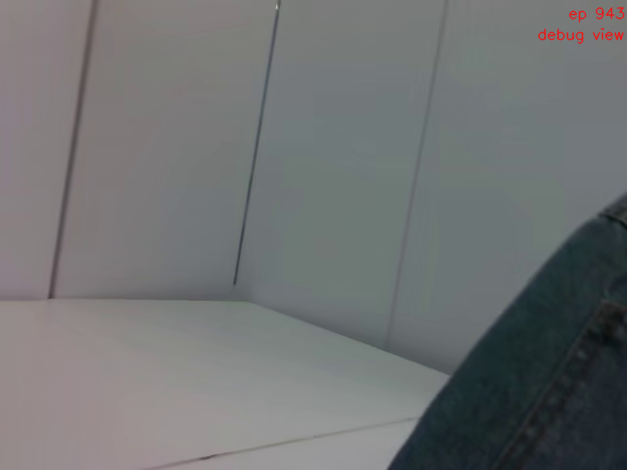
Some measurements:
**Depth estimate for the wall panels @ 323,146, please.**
109.4 centimeters.

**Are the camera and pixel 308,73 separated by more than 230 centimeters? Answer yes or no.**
No.

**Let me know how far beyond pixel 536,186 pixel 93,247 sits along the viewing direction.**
15.5 centimeters.

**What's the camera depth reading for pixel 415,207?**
95.3 centimeters.

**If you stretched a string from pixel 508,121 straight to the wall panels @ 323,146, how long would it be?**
34.5 centimeters.

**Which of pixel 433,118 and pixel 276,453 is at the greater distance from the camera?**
Pixel 433,118.

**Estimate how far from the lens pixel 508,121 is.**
86.4 centimeters.

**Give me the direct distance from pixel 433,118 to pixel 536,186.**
20.5 centimeters.

